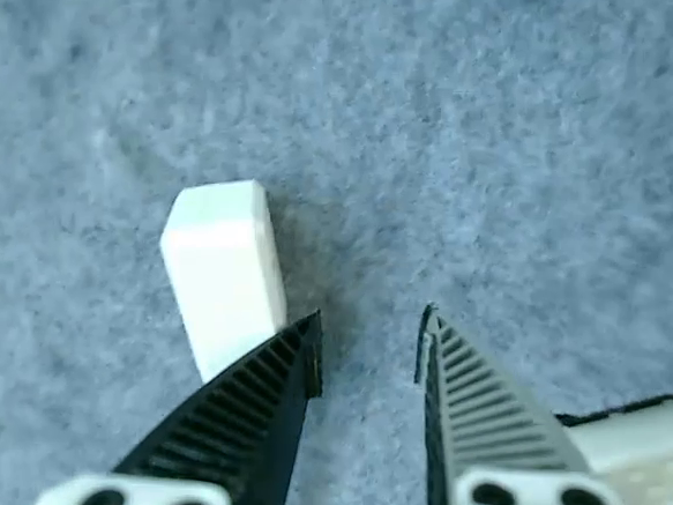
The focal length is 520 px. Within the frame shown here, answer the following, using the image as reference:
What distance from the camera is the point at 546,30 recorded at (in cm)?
11.2

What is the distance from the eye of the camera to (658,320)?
0.138 m

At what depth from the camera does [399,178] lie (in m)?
0.127

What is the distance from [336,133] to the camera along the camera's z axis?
0.406 feet

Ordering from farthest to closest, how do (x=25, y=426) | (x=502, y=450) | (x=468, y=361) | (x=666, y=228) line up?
(x=25, y=426)
(x=666, y=228)
(x=468, y=361)
(x=502, y=450)

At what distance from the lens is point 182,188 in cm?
13.2

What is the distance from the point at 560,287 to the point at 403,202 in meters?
0.048

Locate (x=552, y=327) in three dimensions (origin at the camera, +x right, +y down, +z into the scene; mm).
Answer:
(59, 21, 142)

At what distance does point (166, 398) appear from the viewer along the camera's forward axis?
0.160 metres

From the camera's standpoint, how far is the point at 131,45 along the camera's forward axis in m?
0.118

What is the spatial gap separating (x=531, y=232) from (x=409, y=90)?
0.047m

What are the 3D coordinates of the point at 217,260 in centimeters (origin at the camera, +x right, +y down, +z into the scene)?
(-2.6, 0.2, 11.6)

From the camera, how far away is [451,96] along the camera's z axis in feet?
0.389

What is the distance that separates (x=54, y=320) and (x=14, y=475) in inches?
2.71

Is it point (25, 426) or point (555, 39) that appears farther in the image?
point (25, 426)

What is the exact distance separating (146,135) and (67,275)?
0.154ft

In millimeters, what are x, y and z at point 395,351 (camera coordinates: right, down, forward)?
(17, 28, 148)

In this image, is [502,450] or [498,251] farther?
[498,251]

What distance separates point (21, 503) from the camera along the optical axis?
18.4cm

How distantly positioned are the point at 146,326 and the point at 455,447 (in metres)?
0.099

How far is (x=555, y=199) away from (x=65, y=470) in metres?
0.174

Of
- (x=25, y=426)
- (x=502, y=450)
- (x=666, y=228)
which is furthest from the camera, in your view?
(x=25, y=426)
